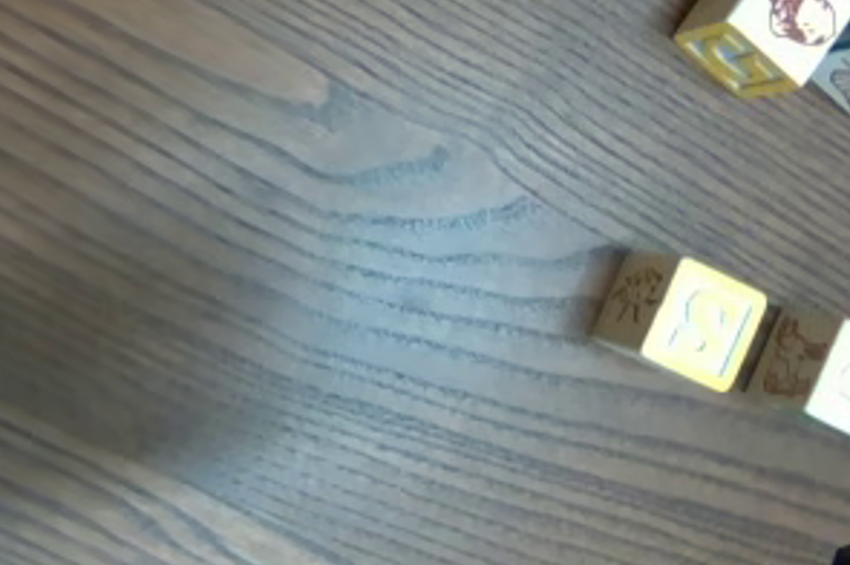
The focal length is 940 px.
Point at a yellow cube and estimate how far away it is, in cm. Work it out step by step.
Location: (684, 318)
Opposite edges: (611, 286), (750, 344)
Size in pixels = √((750 − 611)² + (344 − 286)²) = 151 px
Real size ≈ 4.1 cm
Distance = focal length × real size ÷ size in pixels = 940 × 4.1 ÷ 151 = 25.5 cm
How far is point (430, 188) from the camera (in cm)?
27.8
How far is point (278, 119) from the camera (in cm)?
26.9
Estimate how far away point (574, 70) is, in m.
0.284
